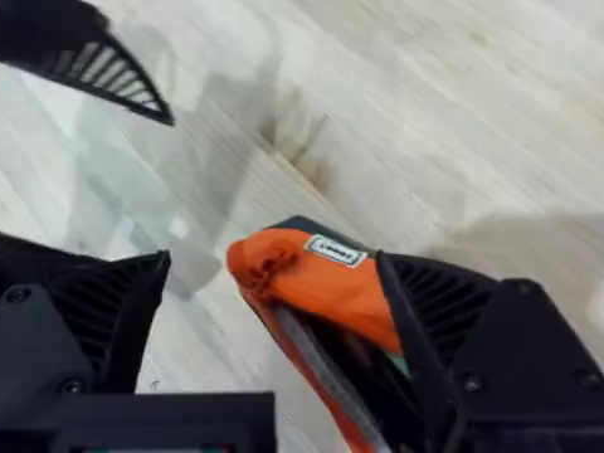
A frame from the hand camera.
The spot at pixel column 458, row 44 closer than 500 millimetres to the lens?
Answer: Yes
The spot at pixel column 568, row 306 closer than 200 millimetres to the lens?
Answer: No
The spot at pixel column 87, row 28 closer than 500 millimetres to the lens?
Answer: Yes
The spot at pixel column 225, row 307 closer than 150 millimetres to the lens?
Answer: No
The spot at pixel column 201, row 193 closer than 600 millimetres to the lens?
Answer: Yes
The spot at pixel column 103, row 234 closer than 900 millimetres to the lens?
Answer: Yes
